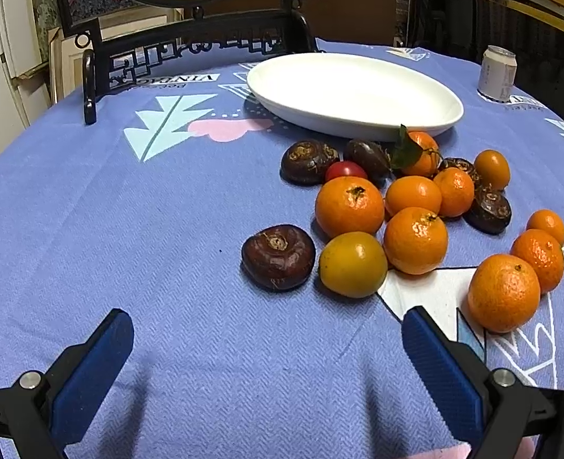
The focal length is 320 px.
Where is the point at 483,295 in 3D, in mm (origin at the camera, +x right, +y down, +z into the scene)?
(109, 36, 147)

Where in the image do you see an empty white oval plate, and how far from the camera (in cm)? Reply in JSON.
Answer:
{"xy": [353, 93], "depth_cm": 38.3}

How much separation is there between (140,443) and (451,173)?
256mm

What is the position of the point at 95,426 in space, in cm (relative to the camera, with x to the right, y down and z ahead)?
(-8.8, 9.6, 11.4)

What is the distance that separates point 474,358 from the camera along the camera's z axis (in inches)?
2.94

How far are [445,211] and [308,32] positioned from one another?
414 millimetres

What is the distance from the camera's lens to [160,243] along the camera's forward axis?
0.673 feet

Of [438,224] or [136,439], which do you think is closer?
[136,439]

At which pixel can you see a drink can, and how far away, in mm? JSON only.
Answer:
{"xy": [497, 73], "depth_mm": 402}

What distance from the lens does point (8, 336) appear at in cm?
14.1

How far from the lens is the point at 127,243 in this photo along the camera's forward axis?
8.02 inches

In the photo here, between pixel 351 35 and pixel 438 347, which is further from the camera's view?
pixel 351 35

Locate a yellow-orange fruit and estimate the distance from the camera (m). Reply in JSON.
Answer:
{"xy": [353, 264], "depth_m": 0.161}

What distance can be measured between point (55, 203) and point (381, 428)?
292mm

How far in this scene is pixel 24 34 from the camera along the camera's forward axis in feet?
2.802

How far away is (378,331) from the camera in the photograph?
16.1 cm

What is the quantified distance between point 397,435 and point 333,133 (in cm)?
24.1

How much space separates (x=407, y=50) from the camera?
0.602 m

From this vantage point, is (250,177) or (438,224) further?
(250,177)

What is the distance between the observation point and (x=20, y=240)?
0.657 feet

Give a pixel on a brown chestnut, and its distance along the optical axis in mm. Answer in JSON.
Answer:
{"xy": [278, 257], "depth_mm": 175}
